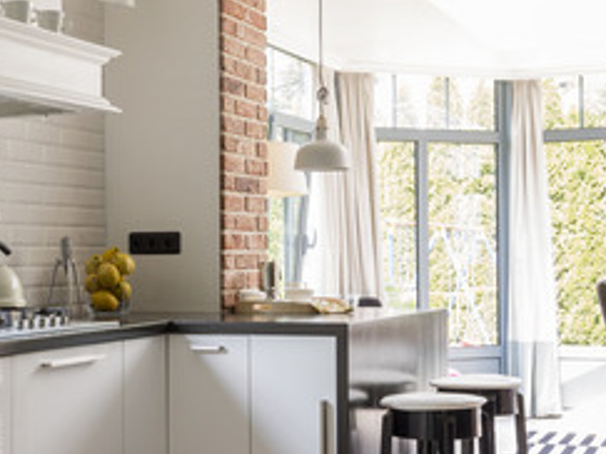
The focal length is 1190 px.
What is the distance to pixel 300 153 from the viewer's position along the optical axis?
18.0 ft

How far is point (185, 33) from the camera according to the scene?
4.75m

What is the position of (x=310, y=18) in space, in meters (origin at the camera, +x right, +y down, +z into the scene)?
(0.04, -1.21, 6.97)

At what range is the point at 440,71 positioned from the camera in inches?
342

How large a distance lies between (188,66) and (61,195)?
0.73 meters

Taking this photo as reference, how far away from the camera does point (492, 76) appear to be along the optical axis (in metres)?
8.89

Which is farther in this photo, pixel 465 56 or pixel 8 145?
pixel 465 56

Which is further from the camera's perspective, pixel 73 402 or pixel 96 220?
pixel 96 220

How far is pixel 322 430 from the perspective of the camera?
3847 mm

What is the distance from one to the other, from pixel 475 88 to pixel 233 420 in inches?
222

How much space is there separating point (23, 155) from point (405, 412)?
64.9 inches

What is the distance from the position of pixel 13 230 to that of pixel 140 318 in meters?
0.57

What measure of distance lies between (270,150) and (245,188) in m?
0.34

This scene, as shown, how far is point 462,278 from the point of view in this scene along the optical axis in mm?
9066

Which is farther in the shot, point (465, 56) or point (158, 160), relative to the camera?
point (465, 56)

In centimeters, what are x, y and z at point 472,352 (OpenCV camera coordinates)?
(126, 94, 897)

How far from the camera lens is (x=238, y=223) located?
190 inches

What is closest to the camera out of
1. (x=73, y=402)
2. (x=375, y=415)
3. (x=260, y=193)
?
(x=73, y=402)

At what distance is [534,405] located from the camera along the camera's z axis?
29.0 feet

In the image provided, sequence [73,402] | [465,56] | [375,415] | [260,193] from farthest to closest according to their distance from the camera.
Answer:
[465,56], [260,193], [375,415], [73,402]

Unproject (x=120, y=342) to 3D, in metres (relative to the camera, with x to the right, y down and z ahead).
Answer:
(-0.58, 0.37, 3.76)

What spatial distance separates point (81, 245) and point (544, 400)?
16.7ft

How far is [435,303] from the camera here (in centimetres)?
903
